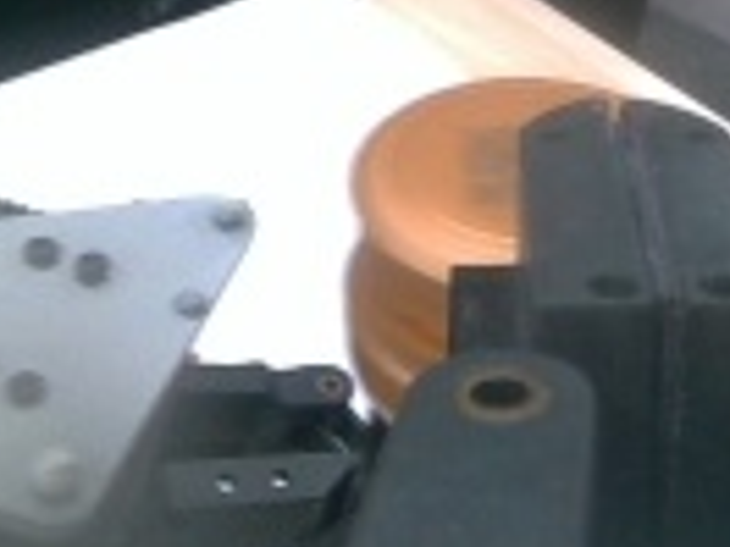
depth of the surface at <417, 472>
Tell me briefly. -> Looks like 66 millimetres.
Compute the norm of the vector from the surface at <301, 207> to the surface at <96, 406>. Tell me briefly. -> Looks like 340 millimetres.
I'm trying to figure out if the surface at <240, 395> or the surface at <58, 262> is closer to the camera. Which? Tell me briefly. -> The closer one is the surface at <58, 262>.
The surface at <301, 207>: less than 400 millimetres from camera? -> nope
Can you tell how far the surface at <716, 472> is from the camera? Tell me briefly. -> Looks like 82 millimetres.
